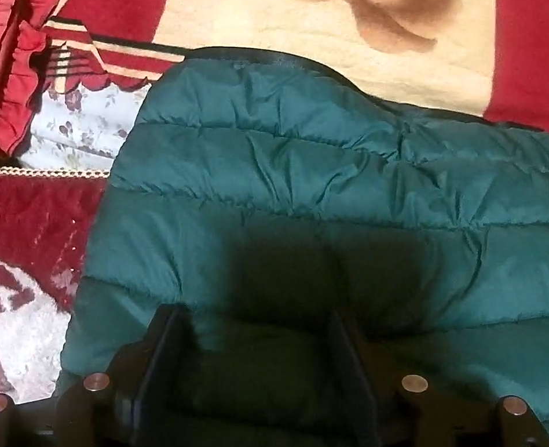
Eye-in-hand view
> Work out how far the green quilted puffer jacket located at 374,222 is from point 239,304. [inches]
Roughly 2.4 inches.
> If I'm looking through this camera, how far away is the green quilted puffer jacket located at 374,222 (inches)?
The depth is 5.4 inches.
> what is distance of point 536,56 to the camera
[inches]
Roughly 9.0 inches from the viewpoint.
